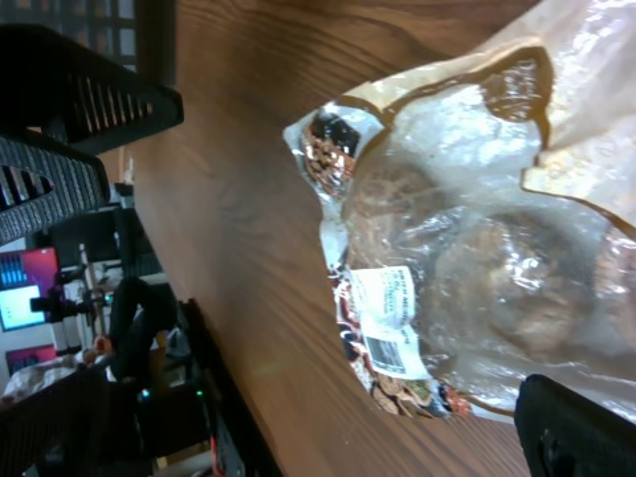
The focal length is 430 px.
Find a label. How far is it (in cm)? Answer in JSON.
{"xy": [383, 285], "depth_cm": 17.9}
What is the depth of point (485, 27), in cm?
15.2
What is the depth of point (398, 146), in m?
0.169
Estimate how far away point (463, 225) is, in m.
0.153
